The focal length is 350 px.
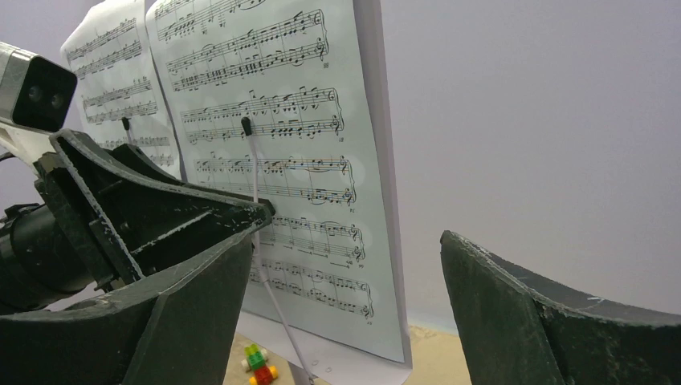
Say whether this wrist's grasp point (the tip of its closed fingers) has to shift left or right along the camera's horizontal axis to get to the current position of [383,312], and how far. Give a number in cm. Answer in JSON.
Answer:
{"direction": "right", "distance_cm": 2.6}

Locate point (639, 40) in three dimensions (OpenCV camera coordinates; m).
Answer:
(0.394, -0.211, 0.464)

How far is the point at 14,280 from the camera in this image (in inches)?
7.64

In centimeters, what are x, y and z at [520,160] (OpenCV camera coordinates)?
(30.6, -6.4, 61.1)

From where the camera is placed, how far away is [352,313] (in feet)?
0.797

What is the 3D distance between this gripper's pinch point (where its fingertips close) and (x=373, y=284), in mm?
84

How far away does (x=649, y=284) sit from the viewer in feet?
1.975

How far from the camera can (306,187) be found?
0.756ft

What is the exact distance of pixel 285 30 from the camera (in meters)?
0.197

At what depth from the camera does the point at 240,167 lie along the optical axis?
0.873 feet

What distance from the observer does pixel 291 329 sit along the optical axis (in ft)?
0.922

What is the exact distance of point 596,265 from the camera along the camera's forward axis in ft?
2.063

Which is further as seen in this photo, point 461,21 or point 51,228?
point 461,21

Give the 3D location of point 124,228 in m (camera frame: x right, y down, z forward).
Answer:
(-0.127, 0.018, 0.197)

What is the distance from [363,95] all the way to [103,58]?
0.323 meters

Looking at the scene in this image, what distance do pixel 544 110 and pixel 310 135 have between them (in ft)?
1.627

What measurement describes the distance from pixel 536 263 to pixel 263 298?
1.909ft

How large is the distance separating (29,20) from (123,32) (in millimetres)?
690

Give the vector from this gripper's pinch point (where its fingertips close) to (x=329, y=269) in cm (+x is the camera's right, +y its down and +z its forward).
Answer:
(-1.0, 2.4, 9.4)

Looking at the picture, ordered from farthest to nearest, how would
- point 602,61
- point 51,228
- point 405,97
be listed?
point 405,97
point 602,61
point 51,228

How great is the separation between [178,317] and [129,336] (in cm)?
1.9

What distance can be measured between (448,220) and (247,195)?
549mm

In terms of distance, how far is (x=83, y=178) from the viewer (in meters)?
0.187

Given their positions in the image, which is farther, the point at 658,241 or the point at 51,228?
the point at 658,241

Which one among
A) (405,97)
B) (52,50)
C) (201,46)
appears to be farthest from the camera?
(52,50)

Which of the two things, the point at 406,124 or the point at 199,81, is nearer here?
the point at 199,81

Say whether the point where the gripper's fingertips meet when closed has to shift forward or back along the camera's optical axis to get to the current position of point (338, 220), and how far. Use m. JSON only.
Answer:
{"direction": "forward", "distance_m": 0.074}
